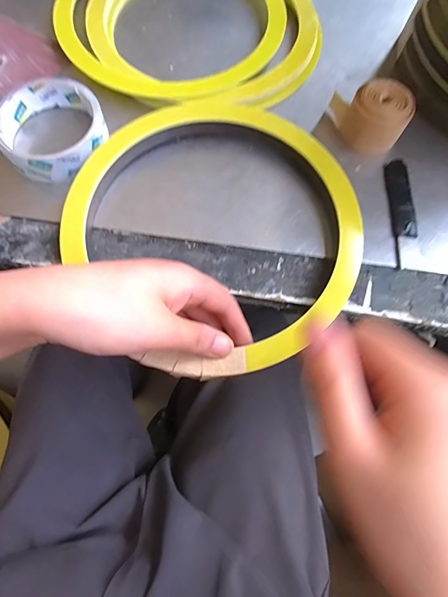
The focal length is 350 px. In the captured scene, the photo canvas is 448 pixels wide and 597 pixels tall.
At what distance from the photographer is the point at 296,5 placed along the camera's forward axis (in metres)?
0.36

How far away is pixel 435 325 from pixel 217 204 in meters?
0.20

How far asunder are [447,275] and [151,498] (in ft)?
1.23

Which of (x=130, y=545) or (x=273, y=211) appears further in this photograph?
(x=130, y=545)

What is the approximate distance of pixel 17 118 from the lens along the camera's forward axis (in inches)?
11.96

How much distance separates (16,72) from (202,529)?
1.600 feet

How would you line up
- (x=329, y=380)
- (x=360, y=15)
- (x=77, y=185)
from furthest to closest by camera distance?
1. (x=360, y=15)
2. (x=77, y=185)
3. (x=329, y=380)

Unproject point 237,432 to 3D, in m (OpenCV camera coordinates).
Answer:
(0.016, 0.163, 0.423)

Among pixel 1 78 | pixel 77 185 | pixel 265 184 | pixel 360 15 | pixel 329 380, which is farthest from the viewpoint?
pixel 360 15

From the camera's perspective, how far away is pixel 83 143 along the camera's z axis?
0.28m

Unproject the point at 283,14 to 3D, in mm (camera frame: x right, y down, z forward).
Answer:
(60, -286, 351)

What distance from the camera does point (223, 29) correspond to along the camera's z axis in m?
0.36

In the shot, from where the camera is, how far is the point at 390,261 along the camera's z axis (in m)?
0.28

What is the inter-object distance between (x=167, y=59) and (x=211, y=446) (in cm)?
42.8

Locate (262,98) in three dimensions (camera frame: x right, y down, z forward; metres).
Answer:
(0.036, -0.187, 0.325)

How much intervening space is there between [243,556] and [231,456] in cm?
9.6

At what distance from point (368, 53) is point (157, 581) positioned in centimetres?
54.1

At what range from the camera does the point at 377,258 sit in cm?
28.0

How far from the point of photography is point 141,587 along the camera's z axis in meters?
0.30

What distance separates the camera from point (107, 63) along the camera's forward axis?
0.33 metres

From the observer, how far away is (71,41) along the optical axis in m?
0.33

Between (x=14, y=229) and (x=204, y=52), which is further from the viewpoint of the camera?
(x=204, y=52)

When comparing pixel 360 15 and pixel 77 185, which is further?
pixel 360 15
